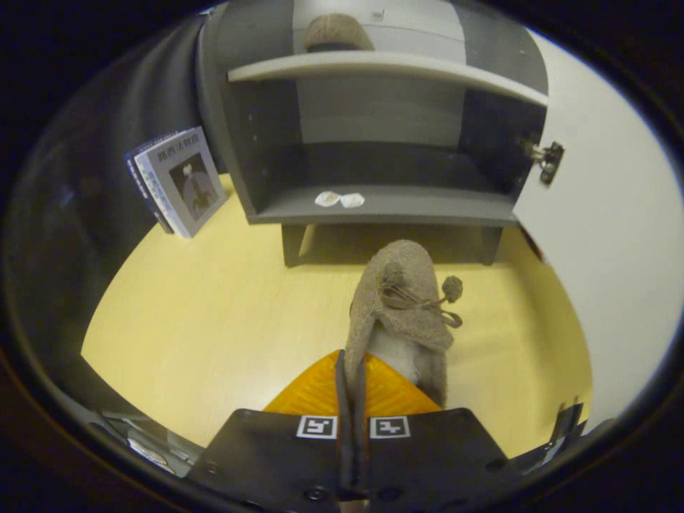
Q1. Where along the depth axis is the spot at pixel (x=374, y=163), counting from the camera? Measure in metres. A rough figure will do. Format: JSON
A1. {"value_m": 0.35}

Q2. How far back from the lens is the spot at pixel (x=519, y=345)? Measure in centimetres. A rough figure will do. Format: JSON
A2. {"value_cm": 23}

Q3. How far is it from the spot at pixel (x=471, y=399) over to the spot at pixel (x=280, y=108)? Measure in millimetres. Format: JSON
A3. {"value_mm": 537}

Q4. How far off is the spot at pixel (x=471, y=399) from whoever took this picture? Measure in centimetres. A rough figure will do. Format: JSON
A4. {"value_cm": 20}

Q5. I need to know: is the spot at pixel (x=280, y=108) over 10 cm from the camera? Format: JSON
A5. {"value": true}

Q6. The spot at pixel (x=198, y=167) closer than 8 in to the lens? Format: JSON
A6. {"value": false}

